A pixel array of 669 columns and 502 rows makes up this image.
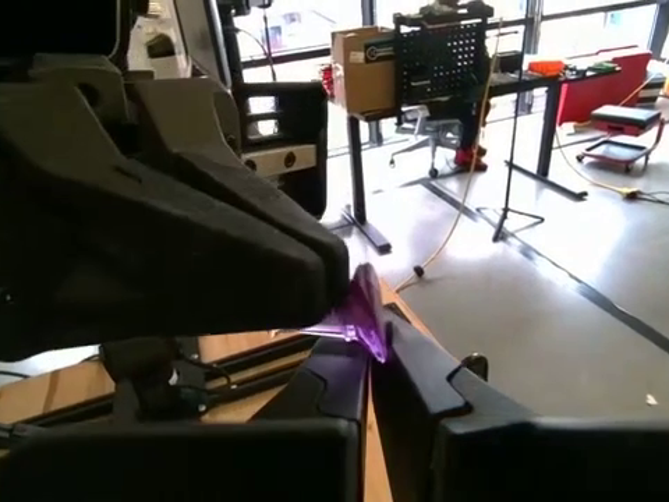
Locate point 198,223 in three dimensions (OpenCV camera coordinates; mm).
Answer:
(-24, -5, 80)

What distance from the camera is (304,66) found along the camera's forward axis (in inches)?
136.76

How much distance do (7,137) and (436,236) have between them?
8.689ft

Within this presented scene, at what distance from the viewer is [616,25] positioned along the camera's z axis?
3.96 metres

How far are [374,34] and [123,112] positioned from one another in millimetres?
2165

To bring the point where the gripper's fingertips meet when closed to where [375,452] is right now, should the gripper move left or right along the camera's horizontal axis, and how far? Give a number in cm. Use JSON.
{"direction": "right", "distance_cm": 4.0}

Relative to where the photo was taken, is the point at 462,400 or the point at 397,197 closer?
the point at 462,400

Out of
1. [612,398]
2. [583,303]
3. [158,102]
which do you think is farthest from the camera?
[583,303]

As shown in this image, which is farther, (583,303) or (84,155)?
(583,303)

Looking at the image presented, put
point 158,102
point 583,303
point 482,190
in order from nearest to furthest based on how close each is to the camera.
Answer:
point 158,102
point 583,303
point 482,190

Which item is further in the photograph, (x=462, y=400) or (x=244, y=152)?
(x=244, y=152)

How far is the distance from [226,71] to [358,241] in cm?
179.9

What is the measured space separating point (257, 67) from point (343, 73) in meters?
1.56

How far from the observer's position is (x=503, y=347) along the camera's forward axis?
1.85m

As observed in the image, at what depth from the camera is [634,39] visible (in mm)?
4086

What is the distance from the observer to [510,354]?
1817 millimetres

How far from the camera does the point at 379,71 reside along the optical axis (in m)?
2.12

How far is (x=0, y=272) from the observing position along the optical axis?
0.09 metres

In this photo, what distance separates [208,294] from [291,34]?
11.929 ft

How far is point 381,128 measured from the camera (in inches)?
150.82

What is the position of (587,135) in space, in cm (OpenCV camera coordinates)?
(196.9, -89.6, 351.8)

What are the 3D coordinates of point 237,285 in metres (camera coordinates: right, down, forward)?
(-0.017, 0.006, 0.079)

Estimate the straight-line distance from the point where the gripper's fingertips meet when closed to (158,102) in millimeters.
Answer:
80

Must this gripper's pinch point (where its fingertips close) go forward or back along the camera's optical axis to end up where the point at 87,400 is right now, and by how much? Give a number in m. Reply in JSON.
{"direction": "forward", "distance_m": 0.528}

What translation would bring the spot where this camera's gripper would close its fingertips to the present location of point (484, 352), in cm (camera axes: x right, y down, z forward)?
(60.0, 39.3, 173.7)

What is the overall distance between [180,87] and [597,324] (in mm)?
2158

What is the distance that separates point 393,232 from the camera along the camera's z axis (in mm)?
2726
